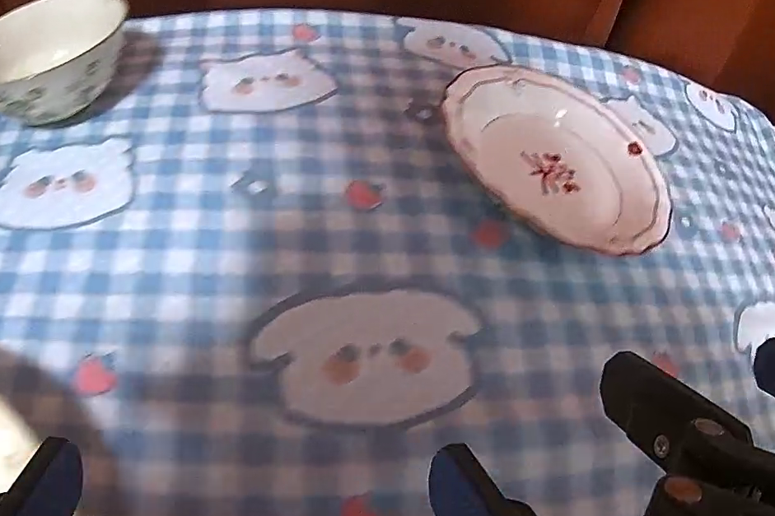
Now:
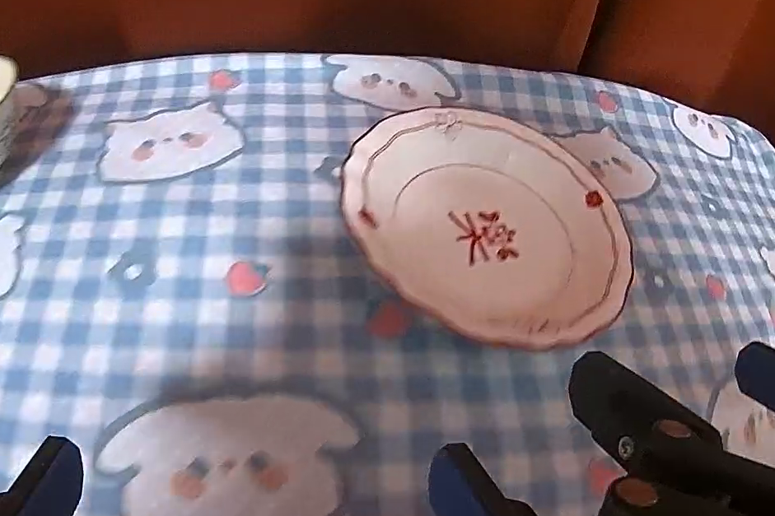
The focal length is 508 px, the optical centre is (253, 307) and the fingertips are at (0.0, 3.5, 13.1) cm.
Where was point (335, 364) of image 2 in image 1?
[451, 266]
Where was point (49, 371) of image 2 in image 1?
[183, 274]
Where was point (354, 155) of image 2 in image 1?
[447, 98]
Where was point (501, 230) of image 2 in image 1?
[564, 169]
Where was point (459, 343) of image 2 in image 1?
[545, 254]
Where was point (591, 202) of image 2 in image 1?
[632, 151]
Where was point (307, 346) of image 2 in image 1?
[425, 251]
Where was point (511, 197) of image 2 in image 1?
[568, 144]
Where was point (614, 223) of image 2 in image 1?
[653, 169]
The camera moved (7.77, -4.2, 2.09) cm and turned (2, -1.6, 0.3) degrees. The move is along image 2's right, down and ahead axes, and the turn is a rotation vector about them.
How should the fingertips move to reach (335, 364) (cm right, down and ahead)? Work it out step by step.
Match in image 1: (451, 266)
Lens distortion: too large to triangulate
Depth: about 24.5 cm
Right of the camera = (x - centre x) * depth / focal length = (335 - 253) * 24.5 / 508 = 4.0 cm
Down from the camera = (y - centre y) * depth / focal length = (364 - 307) * 24.5 / 508 = 2.7 cm
From the fingertips = (right, down, depth) - fingertips = (4.0, 2.7, 24.5) - (0.0, 3.5, 13.1) = (4.0, -0.8, 11.4) cm
Between the fingers? no
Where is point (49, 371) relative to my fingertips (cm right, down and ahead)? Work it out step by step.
Match in image 1: (183, 274)
Lens distortion: too large to triangulate
Depth: about 25.0 cm
Right of the camera: about -10.8 cm
Down from the camera: about 3.4 cm
From the fingertips = (right, down, depth) - fingertips = (-10.8, 3.4, 25.0) - (0.0, 3.5, 13.1) = (-10.8, -0.1, 11.9) cm
Between the fingers? no
